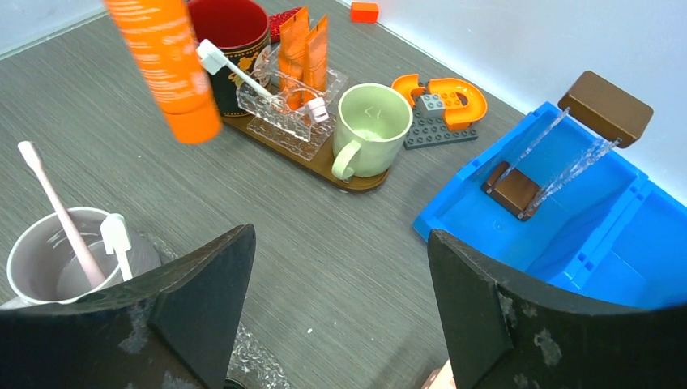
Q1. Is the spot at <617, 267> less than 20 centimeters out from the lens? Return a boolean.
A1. False

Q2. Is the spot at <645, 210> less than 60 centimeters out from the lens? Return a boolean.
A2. True

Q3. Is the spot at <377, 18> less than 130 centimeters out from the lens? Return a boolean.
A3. True

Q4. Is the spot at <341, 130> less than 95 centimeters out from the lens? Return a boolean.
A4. True

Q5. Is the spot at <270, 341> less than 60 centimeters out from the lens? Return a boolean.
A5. True

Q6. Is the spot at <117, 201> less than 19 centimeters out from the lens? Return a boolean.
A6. False

